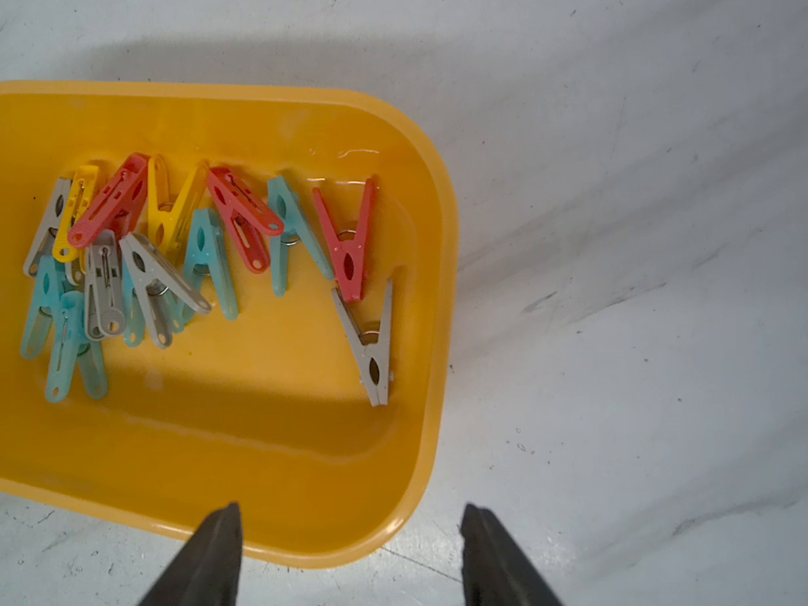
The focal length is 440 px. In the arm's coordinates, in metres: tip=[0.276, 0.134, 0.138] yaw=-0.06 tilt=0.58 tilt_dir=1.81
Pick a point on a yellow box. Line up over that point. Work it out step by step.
Yellow box: pixel (242, 417)
Going straight down, the gripper lands at: (403, 421)
Offset right in the picture ≈ -0.085 m
Offset up in the picture ≈ -0.004 m
Picture right, in the arm's axes = (cos(yaw), sin(yaw)) = (cos(-0.06), sin(-0.06)) = (0.998, -0.060)
Picture up, in the arm's axes = (-sin(yaw), cos(yaw)) = (0.060, 0.998)
Move = offset right × picture right + offset up × picture up = -0.085 × (0.998, -0.060) + (-0.004) × (0.060, 0.998) = (-0.085, 0.001) m
New position = tip + move = (0.276, 0.134) + (-0.085, 0.001) = (0.191, 0.135) m
Distance to move = √((-0.085)² + 0.001²) = 0.085 m
Lined up before moving (within 0.02 m)? 0.085 ≥ 0.02, so no
